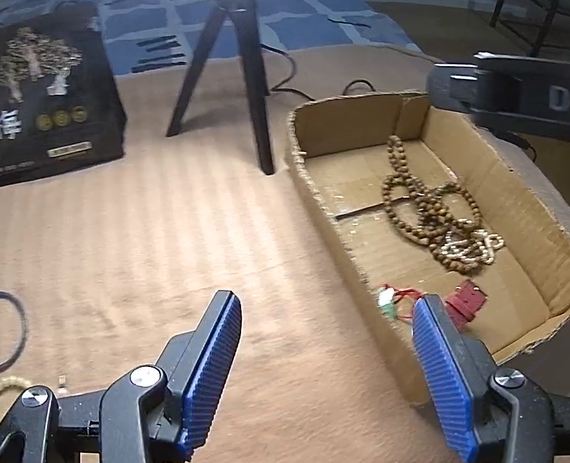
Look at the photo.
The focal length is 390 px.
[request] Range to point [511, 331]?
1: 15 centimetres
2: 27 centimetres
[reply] 2
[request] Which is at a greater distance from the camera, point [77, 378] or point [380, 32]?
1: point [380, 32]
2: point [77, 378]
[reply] 1
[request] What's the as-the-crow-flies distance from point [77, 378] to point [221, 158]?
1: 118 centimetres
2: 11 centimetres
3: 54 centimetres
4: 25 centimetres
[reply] 4
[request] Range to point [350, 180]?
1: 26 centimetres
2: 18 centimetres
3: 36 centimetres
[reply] 3
